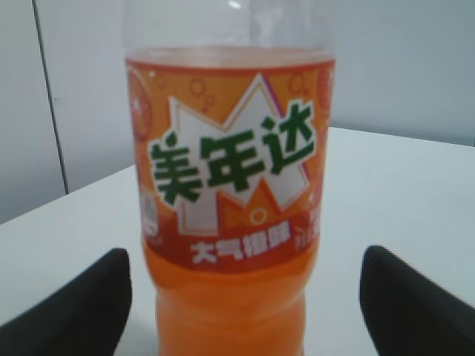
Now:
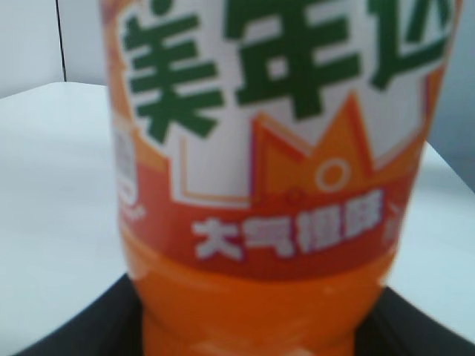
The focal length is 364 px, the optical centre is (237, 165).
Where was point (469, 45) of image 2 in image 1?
out of view
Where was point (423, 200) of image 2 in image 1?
out of view
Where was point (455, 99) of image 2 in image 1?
out of view
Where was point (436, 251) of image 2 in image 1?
out of view
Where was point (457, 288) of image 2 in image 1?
out of view
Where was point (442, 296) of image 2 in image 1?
out of view
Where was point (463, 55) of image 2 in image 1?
out of view
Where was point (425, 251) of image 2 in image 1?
out of view
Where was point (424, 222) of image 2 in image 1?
out of view
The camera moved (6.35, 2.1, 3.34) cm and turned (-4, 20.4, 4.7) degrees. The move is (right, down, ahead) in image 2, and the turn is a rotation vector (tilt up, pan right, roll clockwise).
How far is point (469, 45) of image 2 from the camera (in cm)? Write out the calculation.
Same point in image 1: out of view, so can't triangulate
Depth ≈ 48.8 cm
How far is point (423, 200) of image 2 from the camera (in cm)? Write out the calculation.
Same point in image 1: out of view, so can't triangulate
Depth ≈ 31.3 cm
